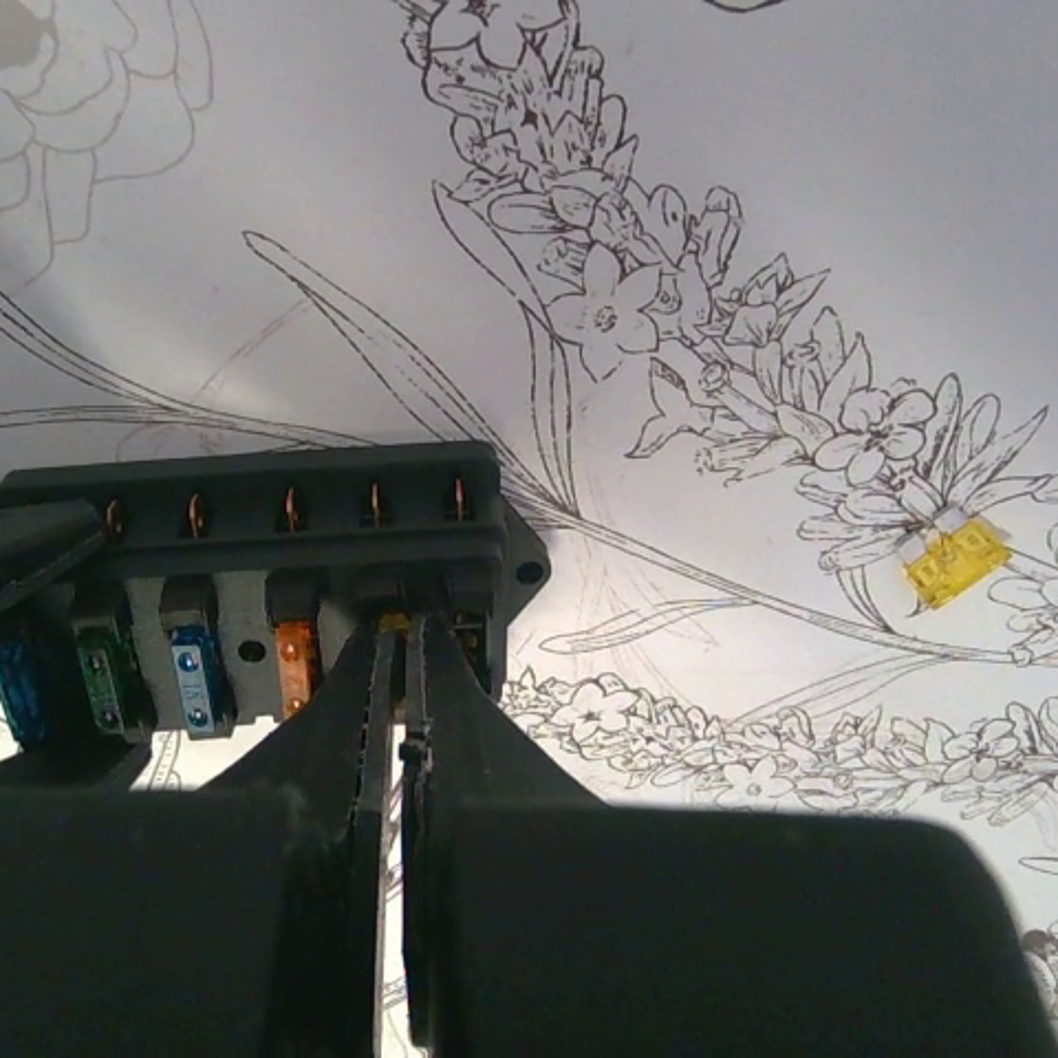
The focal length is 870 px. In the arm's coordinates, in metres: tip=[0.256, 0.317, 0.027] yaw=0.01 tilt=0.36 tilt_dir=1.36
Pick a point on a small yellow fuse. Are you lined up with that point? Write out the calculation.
Small yellow fuse: pixel (964, 549)
Going straight down, the gripper lands at: (369, 544)
Error right in the picture ≈ 0.125 m
Error up in the picture ≈ -0.004 m
Picture right, in the arm's axes = (cos(yaw), sin(yaw)) = (cos(0.01), sin(0.01)) = (1.000, 0.010)
Picture up, in the arm's axes = (-sin(yaw), cos(yaw)) = (-0.010, 1.000)
Move = error right × picture right + error up × picture up = 0.125 × (1.000, 0.010) + (-0.004) × (-0.010, 1.000) = (0.125, -0.003) m
Target = tip + move = (0.256, 0.317) + (0.125, -0.003) = (0.381, 0.314) m
Distance to move = √(0.125² + (-0.003)²) = 0.125 m
Lined up (within 0.02 m)? 0.125 ≥ 0.02, so no
